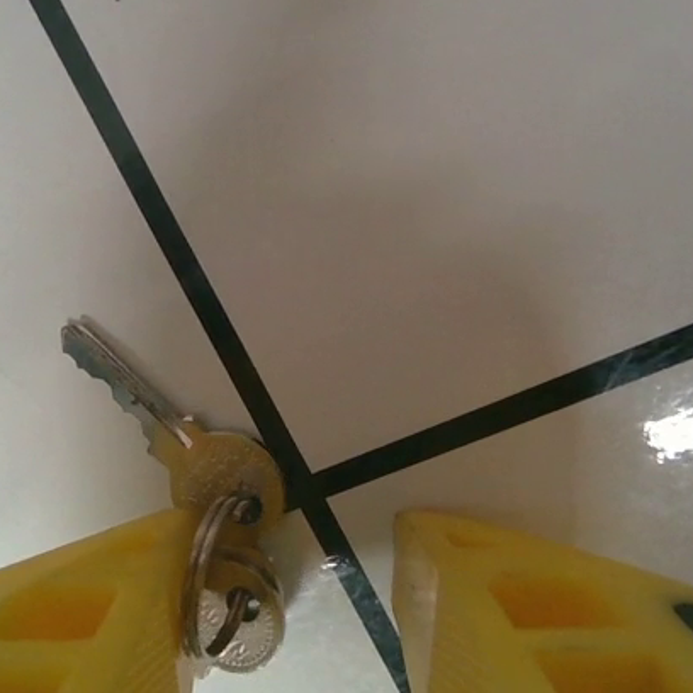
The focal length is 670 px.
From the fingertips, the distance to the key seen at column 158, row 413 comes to 0.026 meters.
